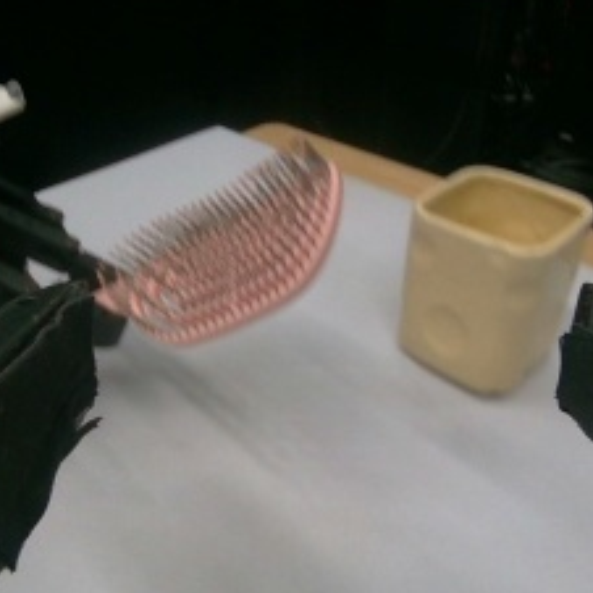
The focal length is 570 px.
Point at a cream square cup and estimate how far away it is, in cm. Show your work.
Pixel: (473, 326)
Edge pixels: (452, 379), (515, 173)
Span in pixels = √((515 − 452)² + (379 − 173)²) = 215 px
True span ≈ 13.2 cm
Distance = focal length × true span ÷ span in pixels = 570 × 13.2 ÷ 215 = 35.0 cm
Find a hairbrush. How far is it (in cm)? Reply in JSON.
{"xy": [226, 258], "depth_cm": 24.8}
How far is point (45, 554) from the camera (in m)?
0.279
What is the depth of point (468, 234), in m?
0.298
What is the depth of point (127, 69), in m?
1.323
